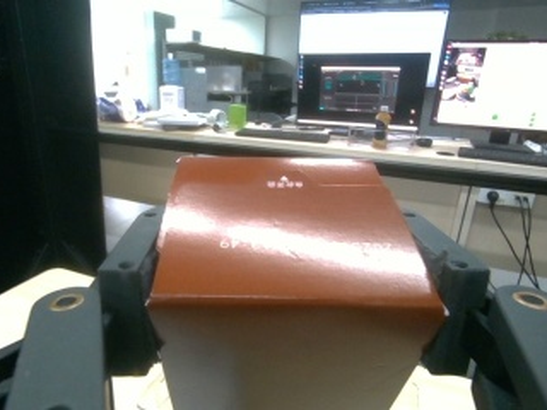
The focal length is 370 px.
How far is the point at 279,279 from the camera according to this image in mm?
68

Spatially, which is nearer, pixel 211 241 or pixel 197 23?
pixel 211 241

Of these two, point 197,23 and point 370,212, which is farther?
point 197,23

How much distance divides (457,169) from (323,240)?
1.05 metres

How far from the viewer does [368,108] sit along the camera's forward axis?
5.795 ft

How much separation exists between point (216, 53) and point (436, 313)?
4.59 metres

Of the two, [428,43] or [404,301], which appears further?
[428,43]

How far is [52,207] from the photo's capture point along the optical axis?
1.43m

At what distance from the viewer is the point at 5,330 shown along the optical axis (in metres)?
0.54

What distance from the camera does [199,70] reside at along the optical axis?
432.4 cm

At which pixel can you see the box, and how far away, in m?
(291,257), 0.072 m

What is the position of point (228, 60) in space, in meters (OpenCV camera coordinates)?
(-0.525, -1.654, 4.221)

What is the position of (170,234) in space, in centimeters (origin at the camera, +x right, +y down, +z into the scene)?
(-2.1, 0.6, 7.4)

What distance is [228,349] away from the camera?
0.07 metres

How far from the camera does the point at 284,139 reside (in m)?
1.68

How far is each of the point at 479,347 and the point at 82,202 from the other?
1.56 meters

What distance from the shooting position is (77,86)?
127.1 cm

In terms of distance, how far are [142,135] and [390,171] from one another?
82.7 centimetres
